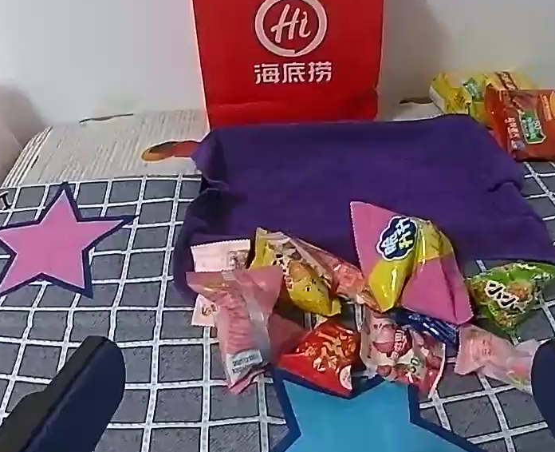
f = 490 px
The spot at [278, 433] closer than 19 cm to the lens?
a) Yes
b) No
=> b)
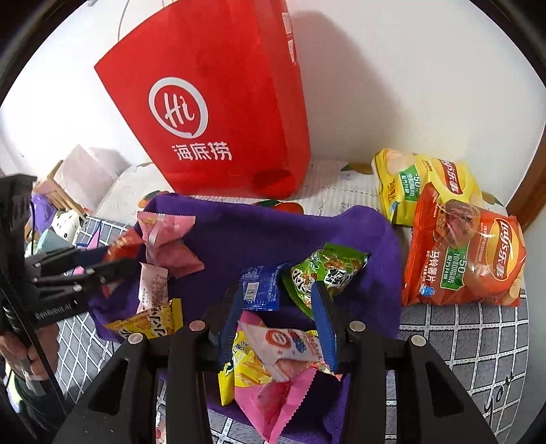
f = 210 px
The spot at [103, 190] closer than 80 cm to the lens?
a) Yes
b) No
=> a)
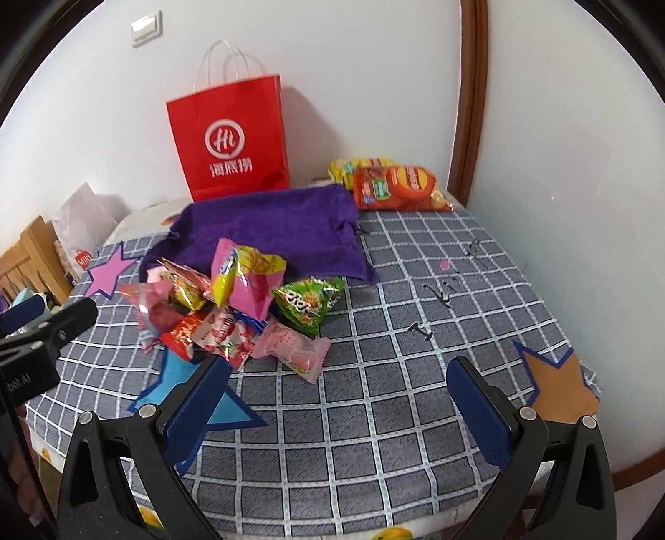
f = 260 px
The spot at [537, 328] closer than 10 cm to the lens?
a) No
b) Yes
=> a)
